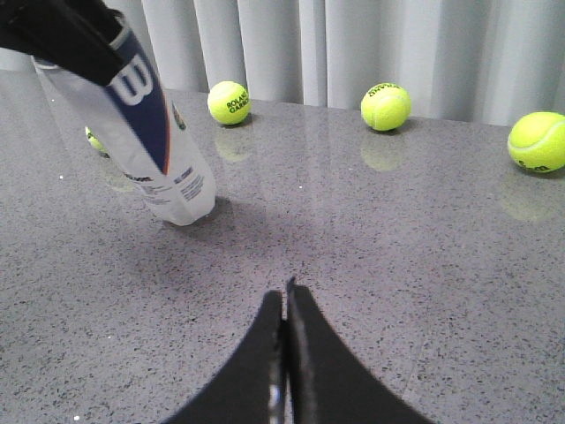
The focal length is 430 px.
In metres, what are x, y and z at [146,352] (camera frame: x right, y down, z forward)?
(-0.099, 0.112, 0.324)

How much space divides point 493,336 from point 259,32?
61.2 cm

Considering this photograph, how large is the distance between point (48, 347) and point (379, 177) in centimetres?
37.5

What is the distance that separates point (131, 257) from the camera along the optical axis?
426mm

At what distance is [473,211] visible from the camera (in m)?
0.444

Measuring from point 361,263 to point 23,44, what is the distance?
30.3cm

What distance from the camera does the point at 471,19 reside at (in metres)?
0.596

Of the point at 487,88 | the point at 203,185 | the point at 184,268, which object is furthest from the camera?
the point at 487,88

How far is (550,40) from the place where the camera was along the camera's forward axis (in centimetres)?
55.5

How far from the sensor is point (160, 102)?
14.21 inches

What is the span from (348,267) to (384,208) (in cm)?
10.4

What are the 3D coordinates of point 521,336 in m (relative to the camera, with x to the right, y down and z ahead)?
(0.170, 0.095, 0.309)

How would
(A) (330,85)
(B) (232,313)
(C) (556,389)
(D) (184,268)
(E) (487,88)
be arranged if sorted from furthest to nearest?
(A) (330,85) → (E) (487,88) → (D) (184,268) → (B) (232,313) → (C) (556,389)

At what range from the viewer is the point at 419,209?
1.493 ft

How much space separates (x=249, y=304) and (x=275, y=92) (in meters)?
0.529

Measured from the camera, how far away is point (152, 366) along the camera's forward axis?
0.313 metres

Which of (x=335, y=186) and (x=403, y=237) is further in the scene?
(x=335, y=186)

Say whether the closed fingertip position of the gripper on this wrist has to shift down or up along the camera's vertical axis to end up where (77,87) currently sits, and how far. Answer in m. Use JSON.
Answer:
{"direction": "up", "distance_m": 0.114}

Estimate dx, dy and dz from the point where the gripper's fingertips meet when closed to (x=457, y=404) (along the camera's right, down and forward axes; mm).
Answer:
(106, 92, 153)

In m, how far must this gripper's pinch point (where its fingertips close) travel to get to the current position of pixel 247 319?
0.236

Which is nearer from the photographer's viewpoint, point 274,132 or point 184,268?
point 184,268

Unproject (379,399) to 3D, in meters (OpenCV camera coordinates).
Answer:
(0.015, 0.030, 0.066)

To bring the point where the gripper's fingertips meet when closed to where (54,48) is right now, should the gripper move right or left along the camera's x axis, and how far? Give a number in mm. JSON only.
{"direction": "left", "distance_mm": 146}

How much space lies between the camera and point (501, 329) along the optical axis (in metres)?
0.315

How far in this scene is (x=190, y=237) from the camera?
447 millimetres

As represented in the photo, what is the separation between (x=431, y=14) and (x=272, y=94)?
1.010 feet

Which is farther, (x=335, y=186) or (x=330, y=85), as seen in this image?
(x=330, y=85)
